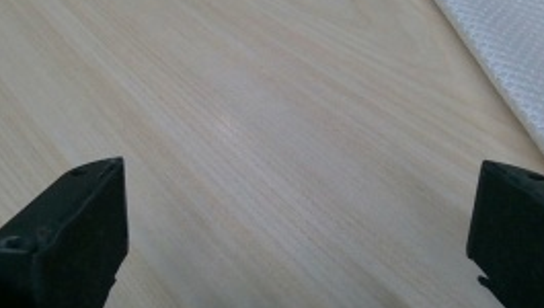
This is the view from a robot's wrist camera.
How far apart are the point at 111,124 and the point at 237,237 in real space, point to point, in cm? Approximately 6.4 centimetres.
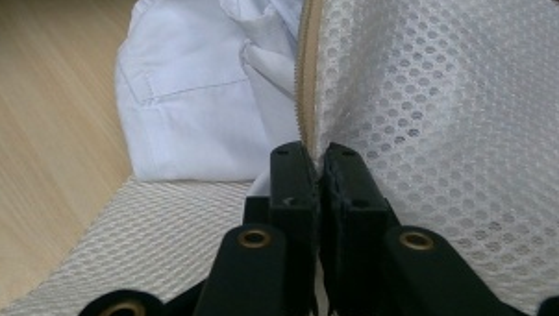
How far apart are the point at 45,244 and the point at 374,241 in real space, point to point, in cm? Approximately 16.5 centimetres.
